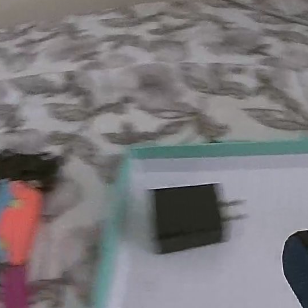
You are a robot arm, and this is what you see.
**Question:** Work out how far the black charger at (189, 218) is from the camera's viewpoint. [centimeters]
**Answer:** About 23.0 centimeters.

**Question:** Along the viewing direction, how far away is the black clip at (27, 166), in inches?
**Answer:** About 11.9 inches.

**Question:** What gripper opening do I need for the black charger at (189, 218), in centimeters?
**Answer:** About 4.8 centimeters.

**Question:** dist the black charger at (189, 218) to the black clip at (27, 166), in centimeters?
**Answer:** About 15.4 centimeters.

